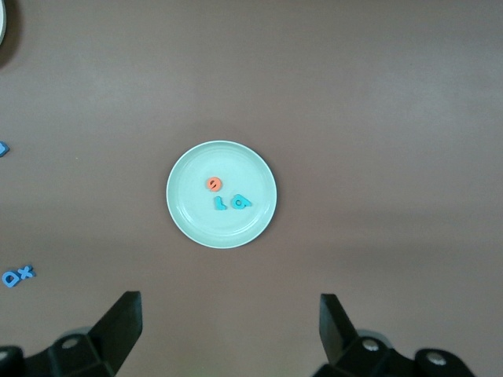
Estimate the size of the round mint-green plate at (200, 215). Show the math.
Physical size ~ 19.7 cm
Edge pixels: (167, 194), (276, 194)
Apparent size = 276 - 167 = 109 px
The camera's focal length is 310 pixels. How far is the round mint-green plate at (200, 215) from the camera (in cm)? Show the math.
Distance from the camera = focal length * physical size / apparent size = 310 * 19.7 / 109 = 56.0 cm
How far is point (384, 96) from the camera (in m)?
0.535
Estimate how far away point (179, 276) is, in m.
0.600
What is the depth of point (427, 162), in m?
0.552
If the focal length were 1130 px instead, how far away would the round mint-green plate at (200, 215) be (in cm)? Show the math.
Distance from the camera = focal length * physical size / apparent size = 1130 * 19.7 / 109 = 204.2 cm
